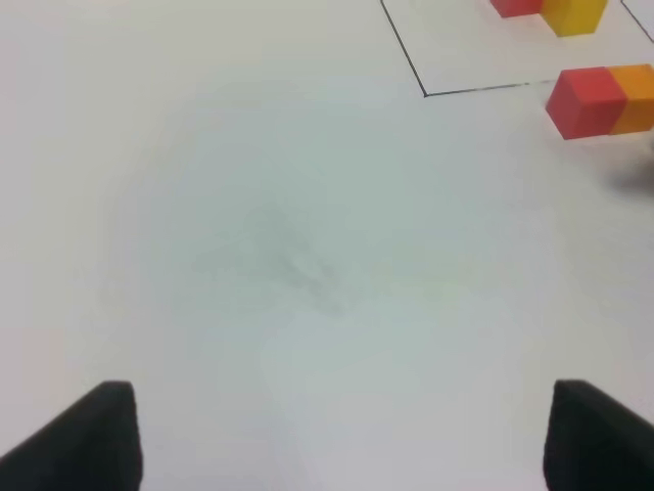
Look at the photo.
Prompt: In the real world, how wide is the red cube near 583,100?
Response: Approx. 5.6 centimeters.

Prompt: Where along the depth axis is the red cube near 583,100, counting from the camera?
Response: Approx. 42.8 centimeters.

